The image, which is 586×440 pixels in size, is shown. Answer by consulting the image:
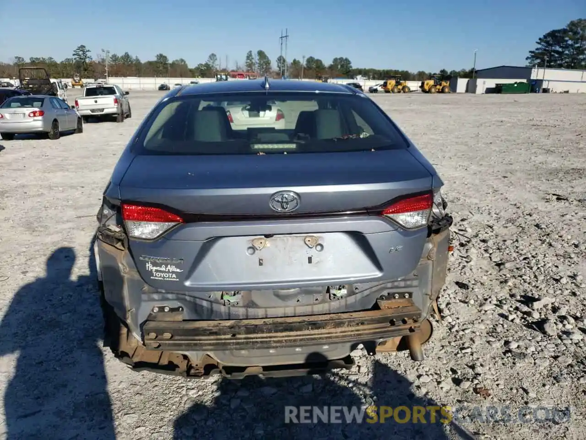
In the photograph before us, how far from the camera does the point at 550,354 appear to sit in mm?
3291

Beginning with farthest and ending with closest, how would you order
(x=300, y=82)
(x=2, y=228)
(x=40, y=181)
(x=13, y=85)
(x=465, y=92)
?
(x=465, y=92) > (x=13, y=85) > (x=40, y=181) > (x=2, y=228) > (x=300, y=82)

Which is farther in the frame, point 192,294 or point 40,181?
point 40,181

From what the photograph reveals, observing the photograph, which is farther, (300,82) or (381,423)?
(300,82)

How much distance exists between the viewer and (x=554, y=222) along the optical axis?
606cm

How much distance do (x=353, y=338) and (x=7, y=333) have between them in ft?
9.10

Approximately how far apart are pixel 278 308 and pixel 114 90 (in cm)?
2102

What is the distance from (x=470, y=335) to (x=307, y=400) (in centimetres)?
143

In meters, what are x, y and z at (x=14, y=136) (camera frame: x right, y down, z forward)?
(-9.72, -2.90, 16.58)

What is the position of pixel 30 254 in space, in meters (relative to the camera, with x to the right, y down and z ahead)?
(-2.88, 0.37, 5.20)

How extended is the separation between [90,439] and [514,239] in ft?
15.7

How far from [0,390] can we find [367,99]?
3.16 meters

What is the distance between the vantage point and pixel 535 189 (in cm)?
785

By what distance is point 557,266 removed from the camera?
15.4ft

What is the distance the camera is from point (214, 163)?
2.51 m

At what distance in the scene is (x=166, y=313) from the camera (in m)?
2.39

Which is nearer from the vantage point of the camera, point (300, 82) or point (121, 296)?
point (121, 296)

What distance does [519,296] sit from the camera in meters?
4.13

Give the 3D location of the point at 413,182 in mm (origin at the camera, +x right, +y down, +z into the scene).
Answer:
(606, -190, 2383)

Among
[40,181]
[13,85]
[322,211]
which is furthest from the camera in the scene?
[13,85]

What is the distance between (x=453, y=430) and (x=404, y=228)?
1193 millimetres

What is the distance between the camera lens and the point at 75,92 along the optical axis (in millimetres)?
54469

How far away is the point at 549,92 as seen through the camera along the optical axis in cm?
6638
